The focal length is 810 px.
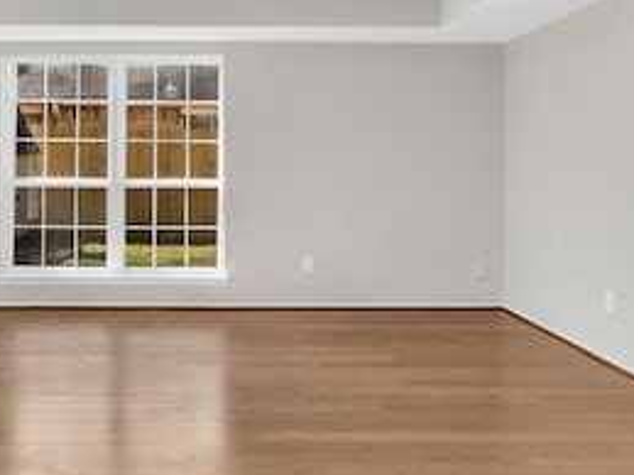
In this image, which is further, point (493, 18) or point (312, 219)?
point (312, 219)

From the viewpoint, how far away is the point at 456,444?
3673 mm

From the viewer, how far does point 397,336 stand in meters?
5.86

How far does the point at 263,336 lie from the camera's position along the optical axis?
5.74 m

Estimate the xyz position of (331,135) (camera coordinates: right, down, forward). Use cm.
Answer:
(11, -84, 663)

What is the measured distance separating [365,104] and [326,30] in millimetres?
917

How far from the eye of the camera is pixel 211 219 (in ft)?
22.2

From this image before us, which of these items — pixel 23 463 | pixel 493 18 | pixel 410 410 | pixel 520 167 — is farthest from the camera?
pixel 520 167

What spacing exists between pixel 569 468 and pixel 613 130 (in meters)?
2.32

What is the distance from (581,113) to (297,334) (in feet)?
7.92

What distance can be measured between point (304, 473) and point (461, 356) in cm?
229

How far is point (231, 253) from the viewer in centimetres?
667

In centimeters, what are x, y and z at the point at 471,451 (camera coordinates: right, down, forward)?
(63, 89, 359)

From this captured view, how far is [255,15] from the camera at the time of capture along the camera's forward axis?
18.7 ft

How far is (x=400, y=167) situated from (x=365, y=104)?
0.59 meters

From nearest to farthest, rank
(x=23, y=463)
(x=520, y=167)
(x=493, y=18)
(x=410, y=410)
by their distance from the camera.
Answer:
(x=23, y=463) → (x=410, y=410) → (x=493, y=18) → (x=520, y=167)

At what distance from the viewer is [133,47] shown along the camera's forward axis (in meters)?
6.38

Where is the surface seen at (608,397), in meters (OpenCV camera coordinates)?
(1.48, 0.81, 4.46)

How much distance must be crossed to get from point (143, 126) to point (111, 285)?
1.34m

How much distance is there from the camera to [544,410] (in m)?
4.22

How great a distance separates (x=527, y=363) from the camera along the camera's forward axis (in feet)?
17.0

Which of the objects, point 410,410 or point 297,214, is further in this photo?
point 297,214

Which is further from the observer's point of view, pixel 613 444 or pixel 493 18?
pixel 493 18
